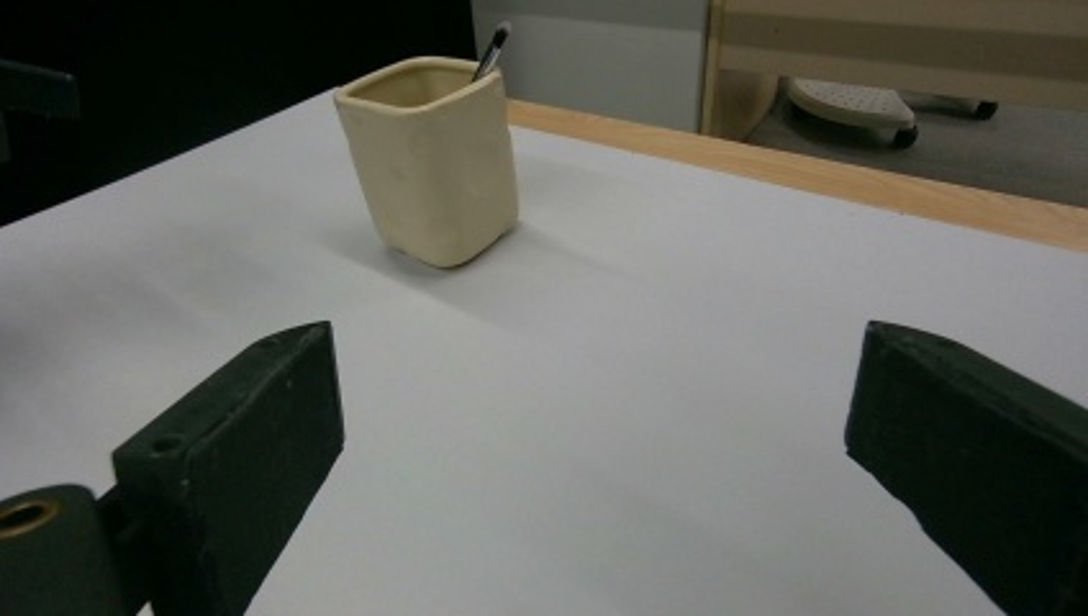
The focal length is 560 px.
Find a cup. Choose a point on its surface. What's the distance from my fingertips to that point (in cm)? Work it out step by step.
Where the fingertips would meet: pixel (587, 350), depth: about 11.2 cm
Cup: pixel (422, 114), depth: about 29.0 cm
Ahead = object depth - fingertip depth = 29.0 - 11.2 = 17.8 cm
Right of the fingertips: about -7.1 cm
Down from the fingertips: about -11.0 cm
Distance = sqrt(ahead^2 + right^2 + down^2) = sqrt(17.8^2 + (-7.1)^2 + (-11.0)^2) = 22.1 cm
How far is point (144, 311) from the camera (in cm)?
35.8
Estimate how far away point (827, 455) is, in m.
0.235
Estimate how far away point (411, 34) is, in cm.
139.8
